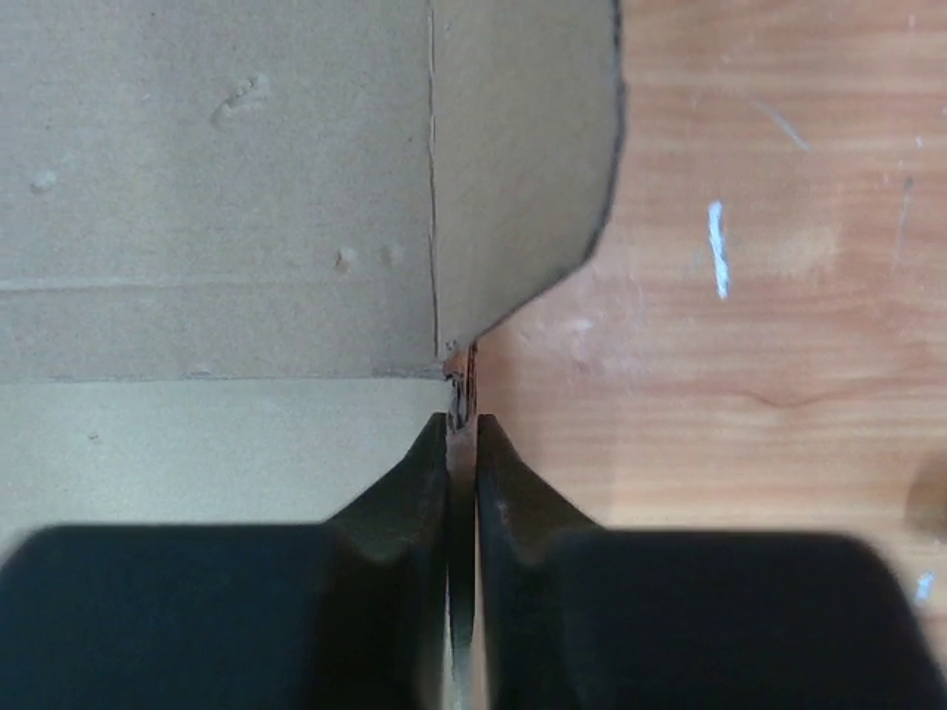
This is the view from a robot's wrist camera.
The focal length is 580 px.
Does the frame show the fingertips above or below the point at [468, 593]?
In the frame, the fingertips are above the point at [468, 593].
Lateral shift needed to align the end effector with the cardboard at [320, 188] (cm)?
About 3.1 cm left.
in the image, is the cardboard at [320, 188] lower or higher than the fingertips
The cardboard at [320, 188] is higher in the image.
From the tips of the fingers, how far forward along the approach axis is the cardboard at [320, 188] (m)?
I'd say 0.043 m.
